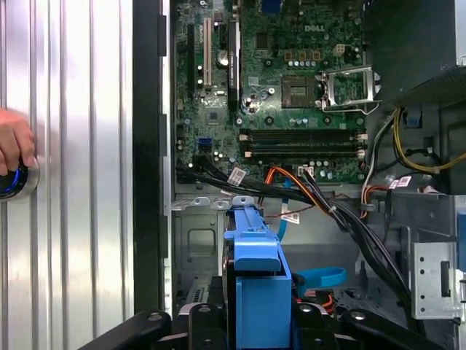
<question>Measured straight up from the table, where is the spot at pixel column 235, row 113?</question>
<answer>Approx. 0.6 in.</answer>
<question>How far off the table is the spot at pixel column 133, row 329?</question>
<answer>Approx. 11.4 in.</answer>
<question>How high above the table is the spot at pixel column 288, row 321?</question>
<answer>Approx. 11.0 in.</answer>
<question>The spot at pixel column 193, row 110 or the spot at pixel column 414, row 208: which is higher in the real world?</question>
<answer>The spot at pixel column 414, row 208.</answer>
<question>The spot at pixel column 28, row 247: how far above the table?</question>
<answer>Approx. 0.0 in.</answer>
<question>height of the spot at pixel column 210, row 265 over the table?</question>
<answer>Approx. 0.0 in.</answer>
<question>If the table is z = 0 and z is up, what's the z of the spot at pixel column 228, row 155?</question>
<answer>Approx. 0.7 in.</answer>
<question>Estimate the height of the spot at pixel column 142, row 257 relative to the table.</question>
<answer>Approx. 6.9 in.</answer>
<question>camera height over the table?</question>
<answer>Approx. 15.3 in.</answer>
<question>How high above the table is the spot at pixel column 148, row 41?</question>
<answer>Approx. 6.9 in.</answer>
